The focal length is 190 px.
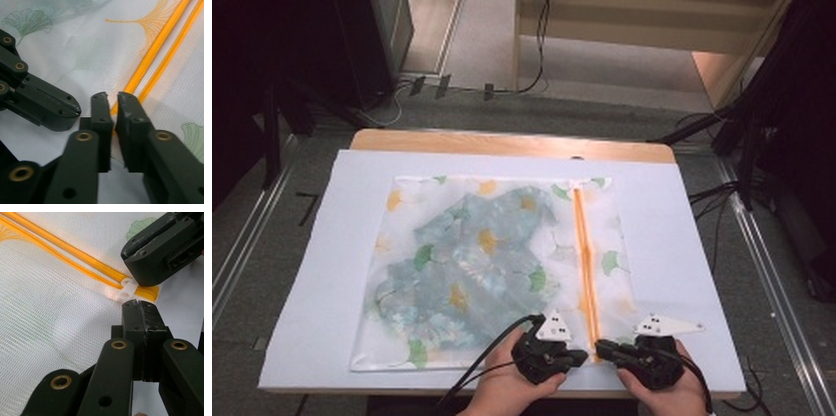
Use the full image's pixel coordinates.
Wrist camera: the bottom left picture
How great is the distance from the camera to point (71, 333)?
3.87 inches

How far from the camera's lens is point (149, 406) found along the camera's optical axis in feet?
0.30

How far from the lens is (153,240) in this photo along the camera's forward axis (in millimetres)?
93

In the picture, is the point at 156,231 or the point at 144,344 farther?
the point at 156,231

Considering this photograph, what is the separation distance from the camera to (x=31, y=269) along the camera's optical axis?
0.356 ft

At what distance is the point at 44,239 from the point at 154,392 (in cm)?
11.1

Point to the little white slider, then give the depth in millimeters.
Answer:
(128, 290), 117 millimeters

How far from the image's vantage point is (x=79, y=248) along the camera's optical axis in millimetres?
124

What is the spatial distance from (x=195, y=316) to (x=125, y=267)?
0.06 meters

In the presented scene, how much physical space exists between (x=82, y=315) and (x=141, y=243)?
0.05 metres

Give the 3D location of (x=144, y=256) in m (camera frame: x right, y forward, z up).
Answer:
(0.021, 0.090, 0.028)

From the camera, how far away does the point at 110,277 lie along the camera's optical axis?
120mm

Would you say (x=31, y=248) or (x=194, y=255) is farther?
(x=31, y=248)

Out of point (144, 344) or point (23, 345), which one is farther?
point (23, 345)

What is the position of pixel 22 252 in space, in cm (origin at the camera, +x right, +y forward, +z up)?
(-4.6, 11.2, 3.6)

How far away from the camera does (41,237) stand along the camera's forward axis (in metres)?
0.12

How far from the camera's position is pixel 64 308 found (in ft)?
0.34

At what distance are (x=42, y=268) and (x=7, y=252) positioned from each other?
0.02 metres
